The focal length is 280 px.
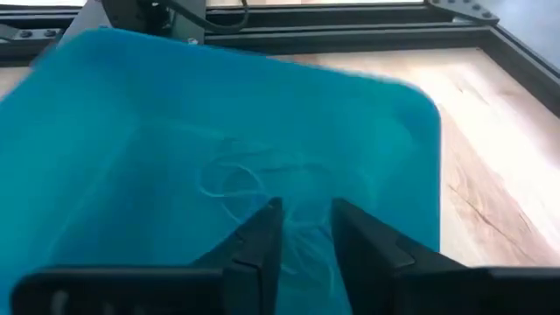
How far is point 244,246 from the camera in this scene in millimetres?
67

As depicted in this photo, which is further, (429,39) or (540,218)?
(429,39)

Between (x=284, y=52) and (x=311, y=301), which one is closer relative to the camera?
(x=311, y=301)

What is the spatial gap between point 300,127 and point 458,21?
269 mm

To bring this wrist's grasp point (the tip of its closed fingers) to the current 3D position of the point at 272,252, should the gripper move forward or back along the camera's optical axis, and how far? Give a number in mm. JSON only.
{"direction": "back", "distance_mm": 37}

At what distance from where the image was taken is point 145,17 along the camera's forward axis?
247 millimetres

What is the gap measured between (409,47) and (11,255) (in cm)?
36.0

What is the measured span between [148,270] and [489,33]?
0.39 meters

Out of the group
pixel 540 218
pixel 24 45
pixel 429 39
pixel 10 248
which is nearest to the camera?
pixel 10 248

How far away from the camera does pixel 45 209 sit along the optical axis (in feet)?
0.50

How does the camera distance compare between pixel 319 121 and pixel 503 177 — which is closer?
pixel 319 121

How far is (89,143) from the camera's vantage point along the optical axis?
6.72 inches

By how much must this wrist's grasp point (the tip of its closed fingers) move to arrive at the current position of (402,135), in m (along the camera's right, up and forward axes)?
(0.052, 0.031, 0.038)

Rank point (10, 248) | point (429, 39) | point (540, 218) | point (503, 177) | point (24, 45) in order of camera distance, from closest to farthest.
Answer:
point (10, 248) → point (540, 218) → point (503, 177) → point (24, 45) → point (429, 39)

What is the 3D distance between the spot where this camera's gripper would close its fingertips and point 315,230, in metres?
0.06

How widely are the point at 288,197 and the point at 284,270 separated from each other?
44 millimetres

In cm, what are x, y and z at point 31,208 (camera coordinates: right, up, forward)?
(-12.8, -2.5, 14.4)

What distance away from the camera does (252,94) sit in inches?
6.55

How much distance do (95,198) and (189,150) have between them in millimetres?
62

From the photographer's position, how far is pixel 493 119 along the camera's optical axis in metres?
0.24

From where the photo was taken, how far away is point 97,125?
0.17 m

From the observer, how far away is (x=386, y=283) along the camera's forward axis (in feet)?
0.21

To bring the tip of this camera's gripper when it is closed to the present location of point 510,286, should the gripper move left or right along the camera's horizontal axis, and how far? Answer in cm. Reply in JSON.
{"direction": "right", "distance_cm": 1.8}

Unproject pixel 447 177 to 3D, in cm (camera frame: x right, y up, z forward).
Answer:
(11.7, -1.2, 19.9)

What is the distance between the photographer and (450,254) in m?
0.16

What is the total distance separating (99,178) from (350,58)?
248 millimetres

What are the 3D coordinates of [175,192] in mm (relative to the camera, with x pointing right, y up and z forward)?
(-66, -21, 177)
